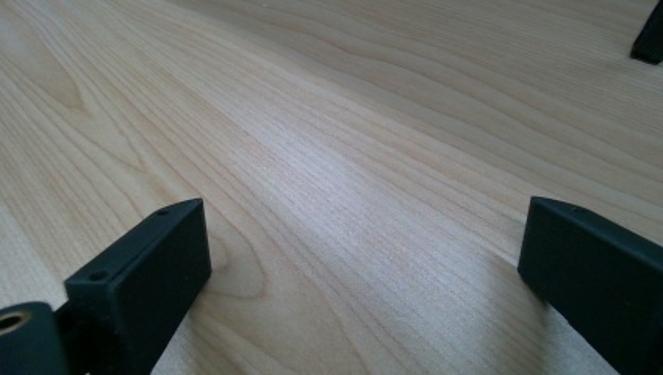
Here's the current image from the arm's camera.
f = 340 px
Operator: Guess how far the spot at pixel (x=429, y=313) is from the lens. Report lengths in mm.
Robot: That's 121 mm.
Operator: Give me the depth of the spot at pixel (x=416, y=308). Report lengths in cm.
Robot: 12.2 cm or so.
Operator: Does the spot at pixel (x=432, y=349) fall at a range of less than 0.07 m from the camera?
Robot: no
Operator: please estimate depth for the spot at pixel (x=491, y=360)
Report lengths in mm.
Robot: Estimated at 111 mm.
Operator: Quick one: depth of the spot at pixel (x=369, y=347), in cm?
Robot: The spot at pixel (x=369, y=347) sits about 11.4 cm away.
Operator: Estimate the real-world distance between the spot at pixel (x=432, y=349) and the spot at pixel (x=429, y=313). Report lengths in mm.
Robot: I'd say 12 mm.
